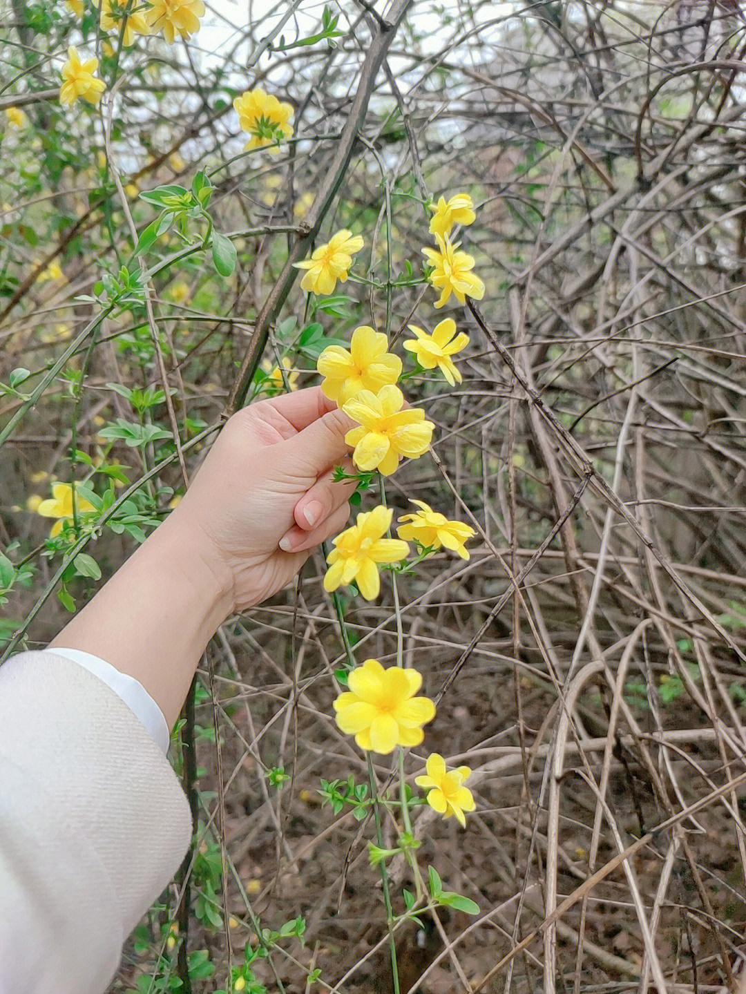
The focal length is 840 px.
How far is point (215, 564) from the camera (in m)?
0.51
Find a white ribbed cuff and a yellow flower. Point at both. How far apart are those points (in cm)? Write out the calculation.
White ribbed cuff: pixel (124, 692), depth ≈ 43.1 cm
Yellow flower: pixel (383, 706), depth ≈ 39.4 cm
Offset in the image plane ≈ 13.3 cm
Depth offset = 43.1 − 39.4 = 3.7 cm
Straight-line distance = √(offset in the image plane² + depth offset²) = √(13.3² + 3.7²) = 13.8 cm
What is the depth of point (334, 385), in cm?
43.5
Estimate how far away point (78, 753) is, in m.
0.39
